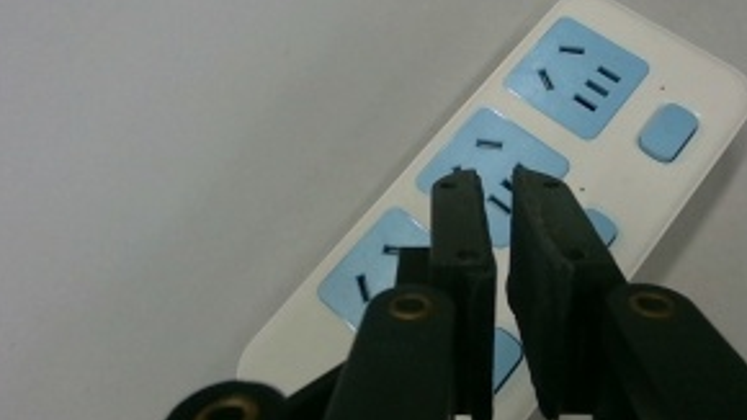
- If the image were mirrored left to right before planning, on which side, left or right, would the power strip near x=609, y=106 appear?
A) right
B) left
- B) left
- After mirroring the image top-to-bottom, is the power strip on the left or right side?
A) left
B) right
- B) right
